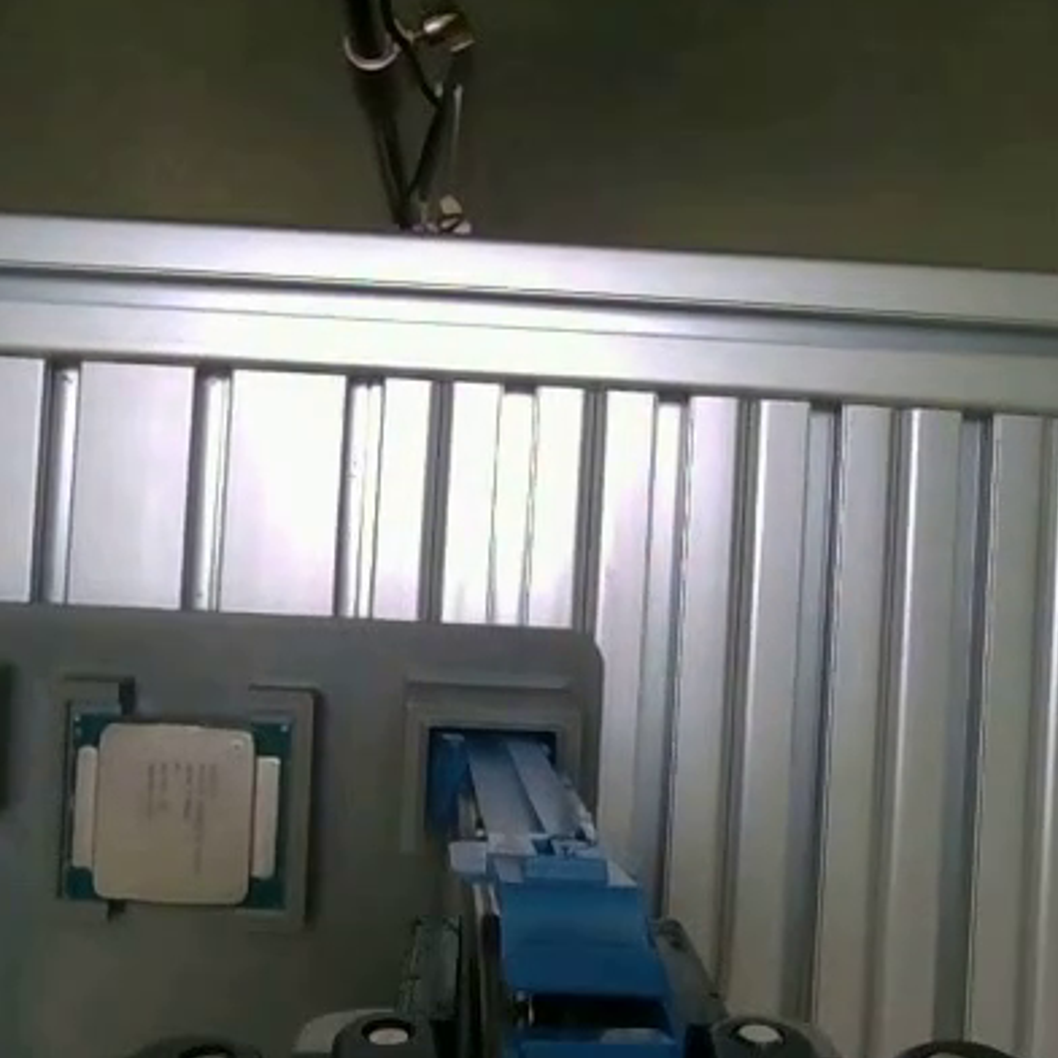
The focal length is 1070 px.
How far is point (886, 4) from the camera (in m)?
1.14
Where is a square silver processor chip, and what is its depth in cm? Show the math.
Location: (174, 797)
Edges: (174, 724), (174, 902)
Size in the image = 902 - 724 = 178 px
Physical size ~ 4.2 cm
Depth = focal length * physical size / size in the image = 1070 * 4.2 / 178 = 25.2 cm
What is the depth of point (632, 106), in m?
1.12
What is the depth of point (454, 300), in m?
0.28
